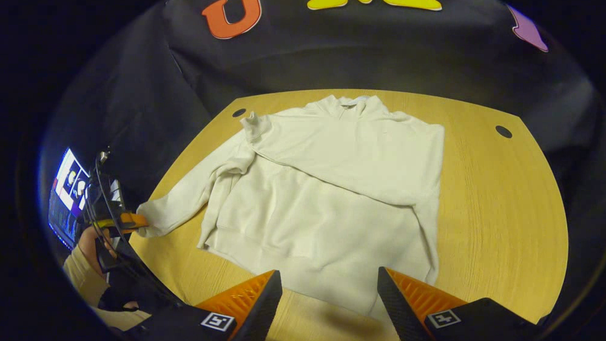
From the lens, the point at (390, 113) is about 17.2 in away.
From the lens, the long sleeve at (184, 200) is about 16.0 in away.
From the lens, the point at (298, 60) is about 21.9 in away.
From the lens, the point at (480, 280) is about 5.4 in away.
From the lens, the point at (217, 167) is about 15.4 in away.
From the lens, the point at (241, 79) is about 27.6 in away.
